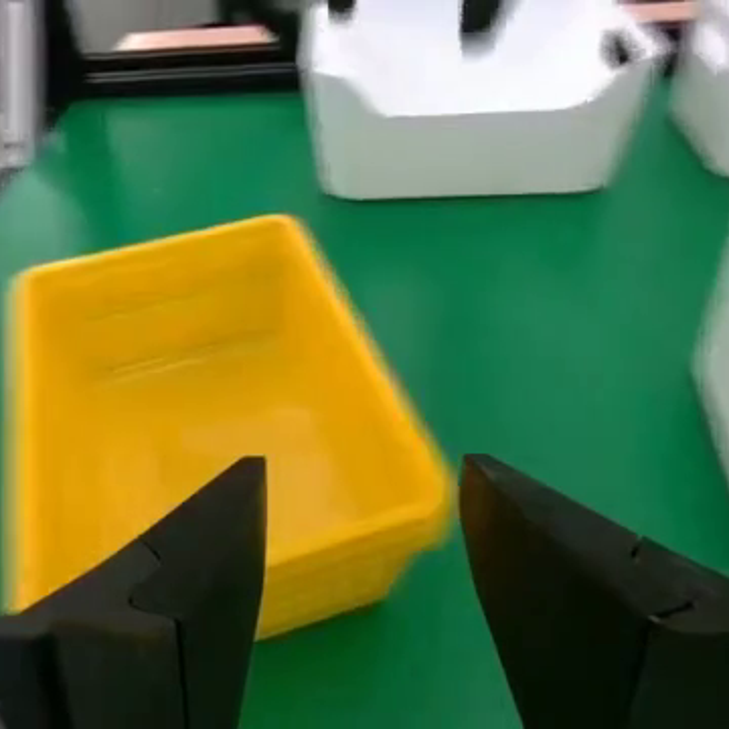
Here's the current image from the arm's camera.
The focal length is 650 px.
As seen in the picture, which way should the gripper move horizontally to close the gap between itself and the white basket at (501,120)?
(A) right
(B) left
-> (A) right
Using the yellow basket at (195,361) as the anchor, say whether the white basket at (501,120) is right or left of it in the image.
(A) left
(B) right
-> (B) right
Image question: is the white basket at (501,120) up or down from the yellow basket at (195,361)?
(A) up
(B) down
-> (A) up
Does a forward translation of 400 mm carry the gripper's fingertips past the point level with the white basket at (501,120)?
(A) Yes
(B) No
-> (A) Yes
